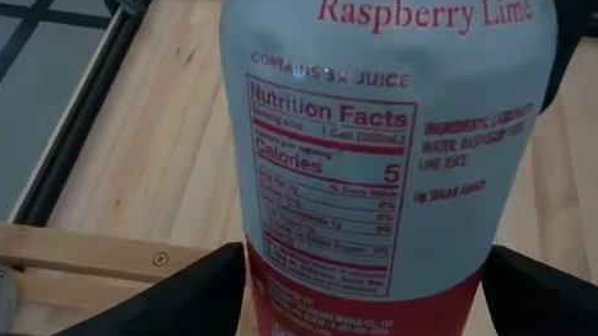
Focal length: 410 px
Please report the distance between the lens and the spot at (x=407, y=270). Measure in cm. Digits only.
7.4
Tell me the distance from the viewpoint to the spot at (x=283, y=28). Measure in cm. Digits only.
6.1
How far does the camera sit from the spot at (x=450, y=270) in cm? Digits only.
7.7
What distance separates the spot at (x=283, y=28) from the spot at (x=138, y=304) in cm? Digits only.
5.1
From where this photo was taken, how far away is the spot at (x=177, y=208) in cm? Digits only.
44.7
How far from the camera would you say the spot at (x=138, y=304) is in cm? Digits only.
7.1
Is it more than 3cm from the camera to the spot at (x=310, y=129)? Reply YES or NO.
YES
